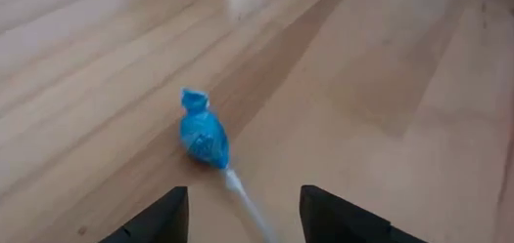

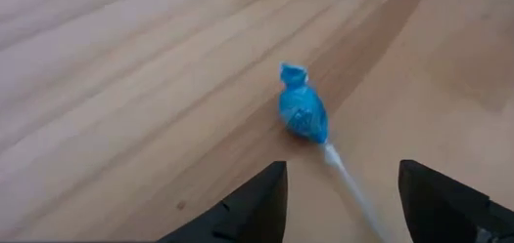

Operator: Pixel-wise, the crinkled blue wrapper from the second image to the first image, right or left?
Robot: left
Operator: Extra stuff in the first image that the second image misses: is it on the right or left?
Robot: right
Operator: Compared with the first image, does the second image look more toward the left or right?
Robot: left
